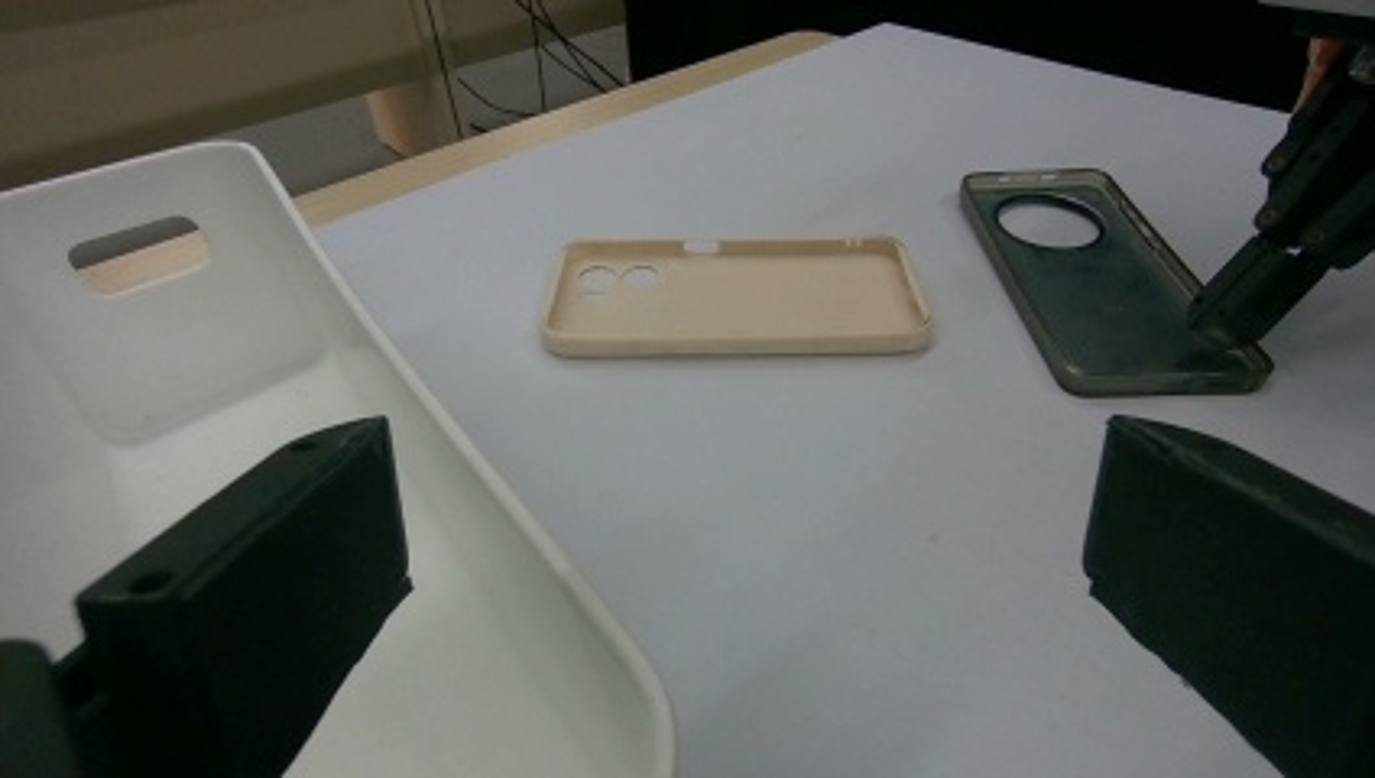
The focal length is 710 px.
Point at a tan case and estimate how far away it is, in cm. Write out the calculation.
Location: (737, 293)
Edges: (549, 300), (922, 296)
Size in the image = sqrt((922 - 549)^2 + (300 - 296)^2) = 373 px
Physical size ≈ 17.1 cm
Depth = focal length * physical size / size in the image = 710 * 17.1 / 373 = 32.5 cm
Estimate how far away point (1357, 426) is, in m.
0.261
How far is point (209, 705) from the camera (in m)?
0.058
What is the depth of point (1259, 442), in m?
0.256
